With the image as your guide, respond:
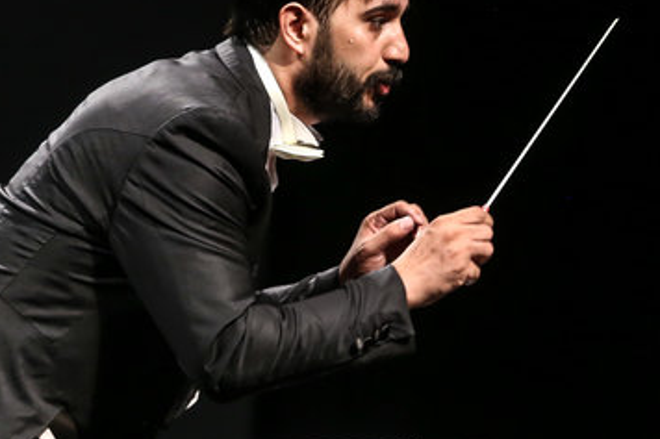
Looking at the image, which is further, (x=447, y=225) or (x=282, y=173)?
(x=282, y=173)

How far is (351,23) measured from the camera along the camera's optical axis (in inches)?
183

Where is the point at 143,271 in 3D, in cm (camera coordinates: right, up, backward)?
(-23, -6, -397)

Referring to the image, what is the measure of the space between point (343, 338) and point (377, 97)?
0.76 metres

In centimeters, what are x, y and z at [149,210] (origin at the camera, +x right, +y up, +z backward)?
(-22, 1, -400)

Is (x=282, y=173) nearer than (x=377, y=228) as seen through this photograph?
No

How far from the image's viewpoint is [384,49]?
184 inches

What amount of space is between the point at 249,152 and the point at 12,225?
0.33 m

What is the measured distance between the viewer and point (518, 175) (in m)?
7.67

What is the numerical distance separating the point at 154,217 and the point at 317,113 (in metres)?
0.71

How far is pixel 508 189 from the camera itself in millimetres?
7830

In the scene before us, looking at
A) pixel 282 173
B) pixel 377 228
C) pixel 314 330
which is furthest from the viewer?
pixel 282 173

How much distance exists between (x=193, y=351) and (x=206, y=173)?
10.9 inches

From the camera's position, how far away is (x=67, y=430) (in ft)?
13.7

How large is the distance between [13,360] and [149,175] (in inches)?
11.8

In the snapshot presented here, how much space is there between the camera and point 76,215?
4.15 m

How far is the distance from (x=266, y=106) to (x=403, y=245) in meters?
0.54

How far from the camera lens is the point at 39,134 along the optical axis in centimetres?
886

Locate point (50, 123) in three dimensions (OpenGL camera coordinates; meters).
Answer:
(-0.76, 0.26, -8.82)

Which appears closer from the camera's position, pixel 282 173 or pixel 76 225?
pixel 76 225

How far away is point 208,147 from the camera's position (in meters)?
4.10

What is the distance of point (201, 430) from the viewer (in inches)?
343

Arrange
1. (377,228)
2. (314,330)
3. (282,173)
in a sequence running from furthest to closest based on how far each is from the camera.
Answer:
(282,173) > (377,228) > (314,330)
